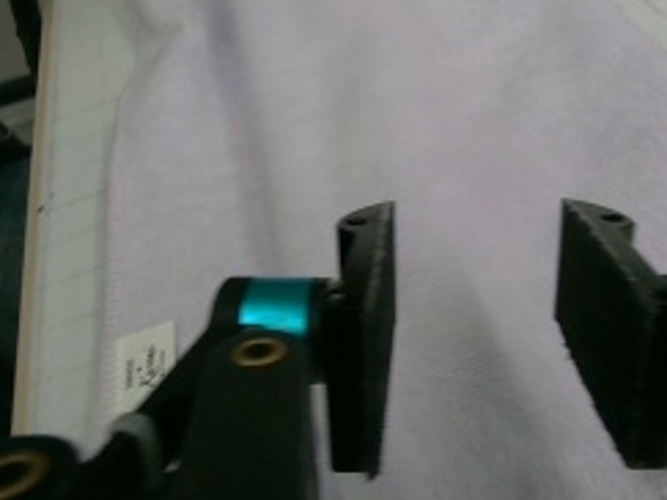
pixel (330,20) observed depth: 11.3 in
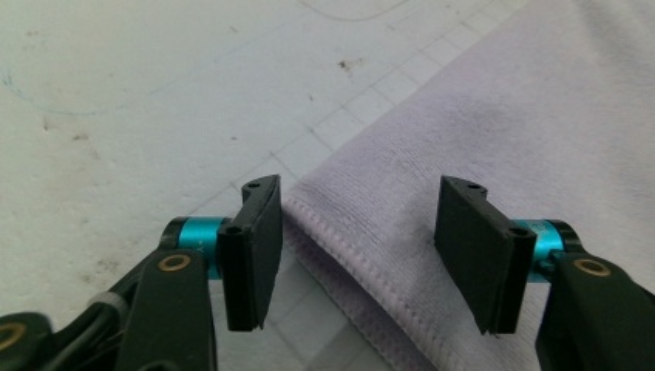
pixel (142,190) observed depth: 4.7 in
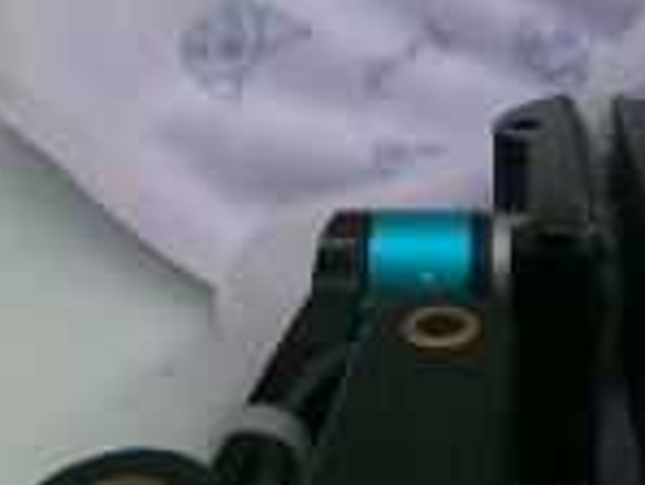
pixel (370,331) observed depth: 2.8 in
